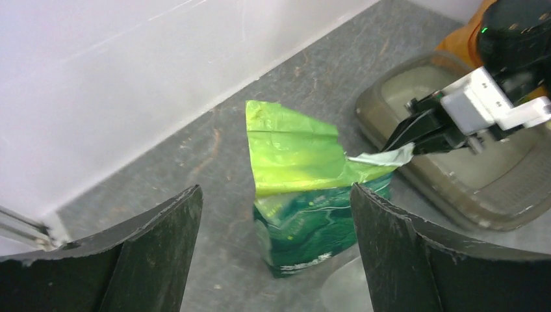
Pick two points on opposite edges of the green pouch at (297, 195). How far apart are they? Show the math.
Real size ≈ 22.1 cm
Edges: (267, 264), (330, 124)
Apparent size = √((330 − 267)² + (264 − 124)²) = 154 px
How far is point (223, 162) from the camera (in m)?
0.583
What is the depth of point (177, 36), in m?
0.520
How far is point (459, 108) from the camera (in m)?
0.252
